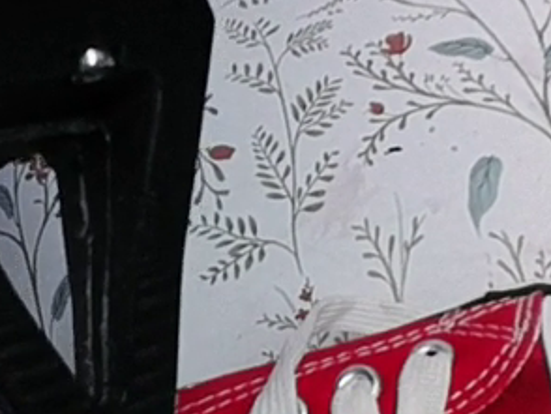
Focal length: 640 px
**Find the distance between point (79, 295) and point (480, 283). Measure in inches.**
4.7

**I want to know how far point (480, 283) is from the camera. Measure in inches.**
7.0

**Estimate the distance from the camera to point (240, 92). Measure in inches.**
10.0

**Which of these two is further from the camera: point (79, 295), point (302, 407)?**
point (302, 407)

**Farther one, point (12, 403) or point (497, 244)?**
point (497, 244)

